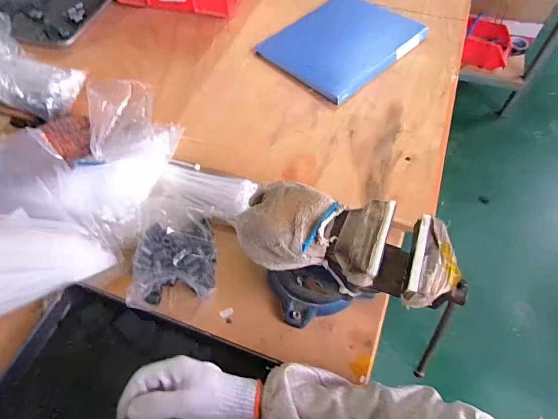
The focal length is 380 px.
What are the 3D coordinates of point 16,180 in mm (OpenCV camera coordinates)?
(-408, -46, 590)

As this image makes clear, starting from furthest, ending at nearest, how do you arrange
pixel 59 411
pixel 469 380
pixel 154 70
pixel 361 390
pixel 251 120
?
pixel 469 380
pixel 154 70
pixel 251 120
pixel 59 411
pixel 361 390

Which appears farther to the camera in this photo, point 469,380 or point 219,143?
point 469,380

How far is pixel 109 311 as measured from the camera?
20.85 inches

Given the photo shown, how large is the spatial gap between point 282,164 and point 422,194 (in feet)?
0.784

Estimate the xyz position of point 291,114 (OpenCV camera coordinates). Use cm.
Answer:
(2.3, -17.9, 71.7)

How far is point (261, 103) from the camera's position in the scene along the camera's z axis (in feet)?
2.433

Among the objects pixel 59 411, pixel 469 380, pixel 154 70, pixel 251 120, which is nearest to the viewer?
pixel 59 411

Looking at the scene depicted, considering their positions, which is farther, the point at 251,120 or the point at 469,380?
the point at 469,380

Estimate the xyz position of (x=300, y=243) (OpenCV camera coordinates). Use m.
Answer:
(0.025, 0.039, 0.442)

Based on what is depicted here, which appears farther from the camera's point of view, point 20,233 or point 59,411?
point 20,233

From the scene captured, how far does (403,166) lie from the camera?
66.1cm

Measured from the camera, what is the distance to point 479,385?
5.704 ft

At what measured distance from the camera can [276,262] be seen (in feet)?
1.503

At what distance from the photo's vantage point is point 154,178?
63.4 cm

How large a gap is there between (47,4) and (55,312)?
781mm

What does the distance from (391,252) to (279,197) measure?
0.519 feet

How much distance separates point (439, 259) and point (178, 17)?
2.619ft

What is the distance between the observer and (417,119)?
715mm

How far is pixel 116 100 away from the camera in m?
0.676

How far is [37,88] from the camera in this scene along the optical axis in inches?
26.71

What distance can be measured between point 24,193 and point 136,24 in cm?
47.8

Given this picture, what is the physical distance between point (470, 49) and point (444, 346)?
1373mm
